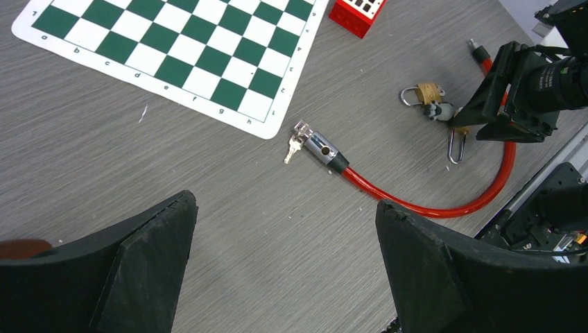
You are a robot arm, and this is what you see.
- How big is the sideways gap from the hand to the key at pixel column 295, row 142, and which way? (in centimetres)
- 0.5 cm to the right
- How deep is the key at pixel column 295, row 142 relative to the fingertips, in the gripper's pointing direction? (in centimetres)
- 19.5 cm
- Tell me how much farther the gripper must advance to line up with the brass padlock at pixel column 429, row 91. (in centimetres)
- 30.0 cm
- Before grasping the brass padlock at pixel column 429, row 91, does the gripper need to go left?
- no
